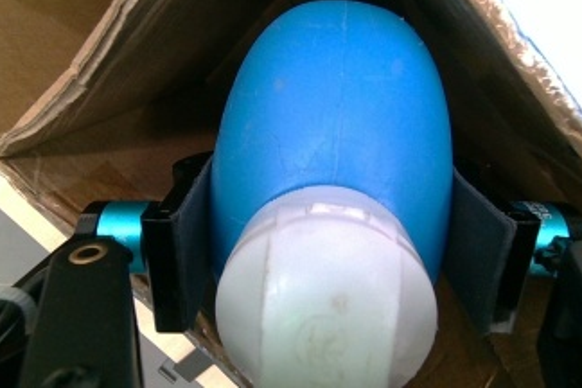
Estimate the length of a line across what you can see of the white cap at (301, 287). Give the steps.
Real size ≈ 3.6 cm
Edge pixels: (220, 287), (432, 287)
Apparent size = 432 - 220 = 212 px
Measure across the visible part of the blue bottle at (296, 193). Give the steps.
Real size ≈ 5.6 cm
Edge pixels: (212, 193), (449, 193)
Apparent size = 449 - 212 = 237 px
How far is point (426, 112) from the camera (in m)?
0.090
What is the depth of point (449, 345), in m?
0.155
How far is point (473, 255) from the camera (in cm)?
8.6
